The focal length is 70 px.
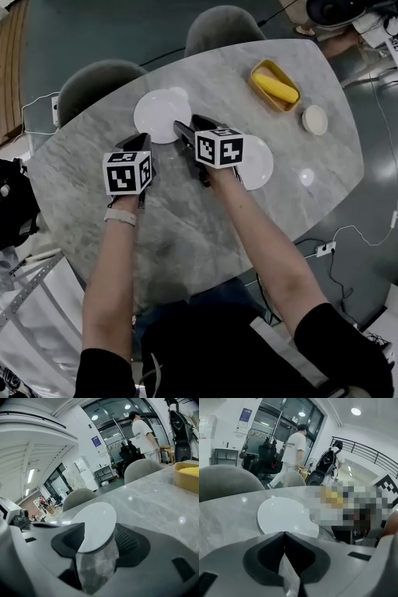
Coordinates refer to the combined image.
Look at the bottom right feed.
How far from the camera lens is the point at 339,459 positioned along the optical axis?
120.9 cm

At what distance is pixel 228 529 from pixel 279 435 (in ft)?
11.84

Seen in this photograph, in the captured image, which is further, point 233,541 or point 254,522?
point 254,522

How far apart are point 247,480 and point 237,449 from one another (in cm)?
243.5

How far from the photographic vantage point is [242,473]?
17.4 cm

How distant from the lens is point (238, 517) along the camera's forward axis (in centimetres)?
10.8

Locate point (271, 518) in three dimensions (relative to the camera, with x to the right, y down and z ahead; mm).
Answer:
(-59, 48, 147)

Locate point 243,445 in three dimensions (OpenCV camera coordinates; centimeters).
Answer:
(-169.8, -174.0, 154.4)

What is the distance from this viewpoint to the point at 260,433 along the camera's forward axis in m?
1.72

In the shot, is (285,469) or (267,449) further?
(267,449)

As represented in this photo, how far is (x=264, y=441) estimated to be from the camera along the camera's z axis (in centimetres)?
200.8

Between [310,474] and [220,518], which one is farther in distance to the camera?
[310,474]

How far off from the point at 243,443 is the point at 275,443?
1.10 meters

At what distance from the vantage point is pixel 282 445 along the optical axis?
278.4 centimetres

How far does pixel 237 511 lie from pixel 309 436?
4769 mm

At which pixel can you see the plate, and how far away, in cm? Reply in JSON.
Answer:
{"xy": [285, 515], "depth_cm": 17.5}

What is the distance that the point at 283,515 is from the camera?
173 mm

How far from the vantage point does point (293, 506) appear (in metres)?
0.21
